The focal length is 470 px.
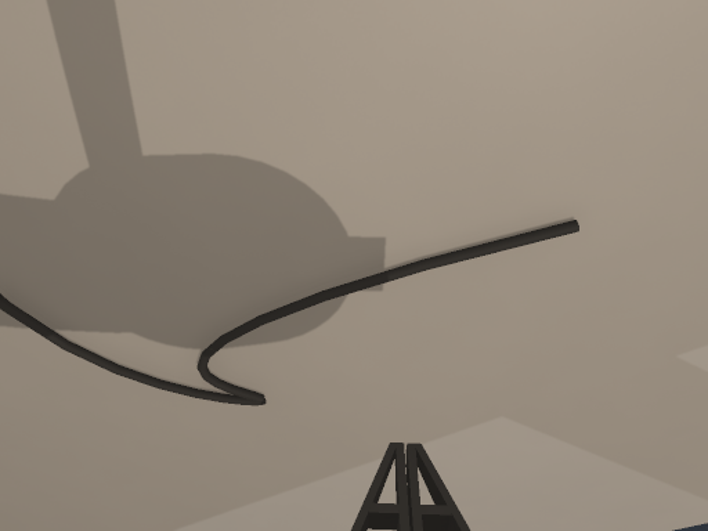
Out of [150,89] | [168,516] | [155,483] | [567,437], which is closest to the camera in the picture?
[150,89]

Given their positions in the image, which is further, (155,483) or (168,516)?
(168,516)

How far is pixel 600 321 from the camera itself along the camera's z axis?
0.187 m

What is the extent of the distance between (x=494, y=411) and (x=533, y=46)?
166 millimetres

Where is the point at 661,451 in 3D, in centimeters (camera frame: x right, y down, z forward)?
(16.1, 9.8, 24.8)

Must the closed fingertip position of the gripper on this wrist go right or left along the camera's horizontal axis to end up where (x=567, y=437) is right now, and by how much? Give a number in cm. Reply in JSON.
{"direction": "right", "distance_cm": 9.7}

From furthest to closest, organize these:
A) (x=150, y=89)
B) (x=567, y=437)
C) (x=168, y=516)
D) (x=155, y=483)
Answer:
(x=168, y=516) > (x=155, y=483) > (x=567, y=437) > (x=150, y=89)

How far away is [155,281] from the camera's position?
0.584ft

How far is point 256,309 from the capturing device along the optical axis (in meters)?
0.187

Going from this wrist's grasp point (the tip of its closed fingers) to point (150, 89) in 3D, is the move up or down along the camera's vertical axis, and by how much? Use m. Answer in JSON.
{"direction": "up", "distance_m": 0.092}

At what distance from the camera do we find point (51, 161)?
0.482 ft

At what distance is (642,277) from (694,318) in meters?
0.035

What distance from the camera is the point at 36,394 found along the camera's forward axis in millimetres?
226

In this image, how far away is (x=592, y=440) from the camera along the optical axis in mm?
242

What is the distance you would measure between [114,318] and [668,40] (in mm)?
207

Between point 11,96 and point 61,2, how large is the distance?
0.110ft

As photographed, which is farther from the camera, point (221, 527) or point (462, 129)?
point (221, 527)

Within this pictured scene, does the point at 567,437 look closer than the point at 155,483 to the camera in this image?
Yes

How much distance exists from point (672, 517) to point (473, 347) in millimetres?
218

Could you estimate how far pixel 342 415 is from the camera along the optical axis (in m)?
0.232

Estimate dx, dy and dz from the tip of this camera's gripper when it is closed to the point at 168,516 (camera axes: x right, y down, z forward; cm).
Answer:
(-13.4, 12.2, 20.0)

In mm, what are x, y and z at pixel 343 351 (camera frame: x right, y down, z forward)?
(-4, 37, 202)

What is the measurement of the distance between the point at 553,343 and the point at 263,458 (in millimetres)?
165

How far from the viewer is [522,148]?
14.2cm

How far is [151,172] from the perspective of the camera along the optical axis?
149mm

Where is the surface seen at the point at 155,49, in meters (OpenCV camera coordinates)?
(-0.053, -0.057, 0.125)

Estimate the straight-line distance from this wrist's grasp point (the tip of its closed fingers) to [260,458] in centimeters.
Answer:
17.5
